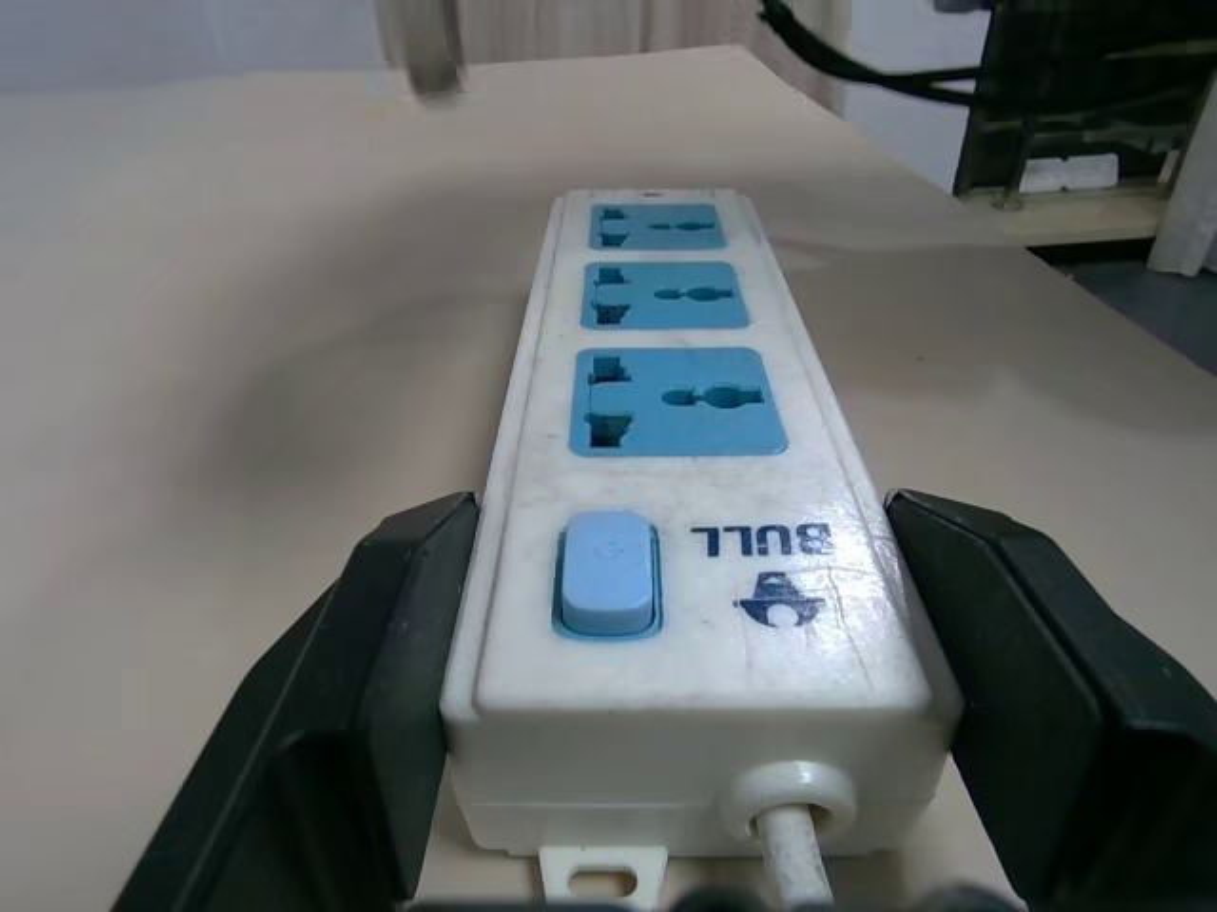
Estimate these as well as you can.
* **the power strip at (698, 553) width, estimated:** 5.6 centimetres
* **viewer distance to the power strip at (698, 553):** 9.2 centimetres
